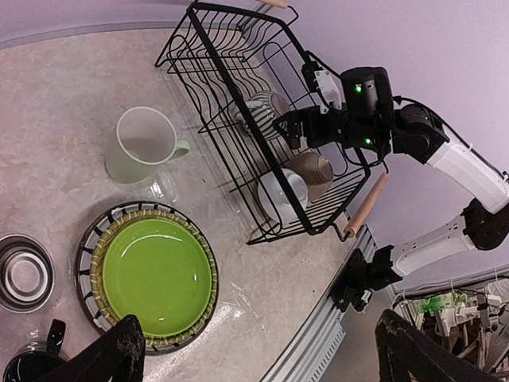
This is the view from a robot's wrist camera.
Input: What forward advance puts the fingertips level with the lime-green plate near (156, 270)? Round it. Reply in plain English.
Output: 20 cm in the pointing direction.
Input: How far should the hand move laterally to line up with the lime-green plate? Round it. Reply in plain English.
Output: Just about 13 cm to the left.
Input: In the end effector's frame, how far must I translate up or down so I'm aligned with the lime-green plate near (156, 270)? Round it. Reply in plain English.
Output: Move the gripper 15 cm down.
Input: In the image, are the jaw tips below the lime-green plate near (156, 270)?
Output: Yes.
